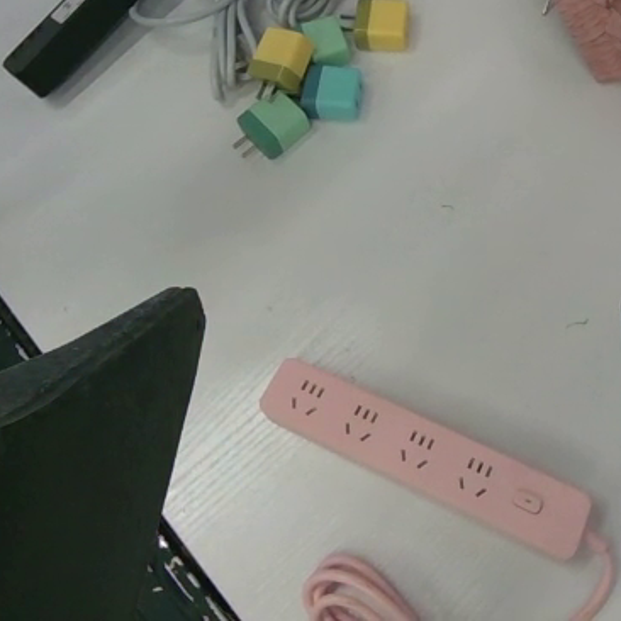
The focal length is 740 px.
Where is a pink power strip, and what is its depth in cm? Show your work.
Location: (531, 506)
Edges: (271, 381), (585, 532)
Size in pixels = sqrt((585 - 271)**2 + (532 - 381)**2) = 348 px
Physical size ~ 22.8 cm
Distance from the camera = focal length * physical size / size in pixels = 740 * 22.8 / 348 = 48.5 cm
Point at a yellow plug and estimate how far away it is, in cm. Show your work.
Location: (380, 19)
Edges: (353, 24), (408, 24)
Size in pixels = 408 - 353 = 55 px
Physical size ~ 4.7 cm
Distance from the camera = focal length * physical size / size in pixels = 740 * 4.7 / 55 = 63.2 cm
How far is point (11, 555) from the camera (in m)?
0.08
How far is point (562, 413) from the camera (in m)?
0.52
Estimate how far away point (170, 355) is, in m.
0.13
